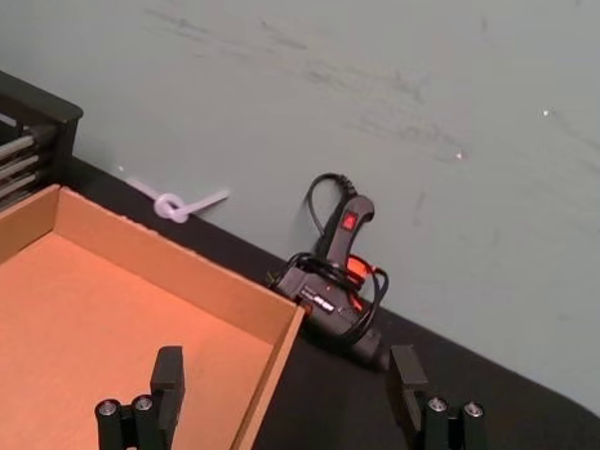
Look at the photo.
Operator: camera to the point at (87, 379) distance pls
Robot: 28.0 cm
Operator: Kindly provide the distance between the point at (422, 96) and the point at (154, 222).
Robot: 23.9 cm
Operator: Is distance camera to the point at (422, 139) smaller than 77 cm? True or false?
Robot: true
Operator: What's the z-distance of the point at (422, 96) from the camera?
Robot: 36.8 cm
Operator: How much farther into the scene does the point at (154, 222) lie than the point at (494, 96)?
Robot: 7.3 cm
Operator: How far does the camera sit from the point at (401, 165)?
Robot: 39.3 cm
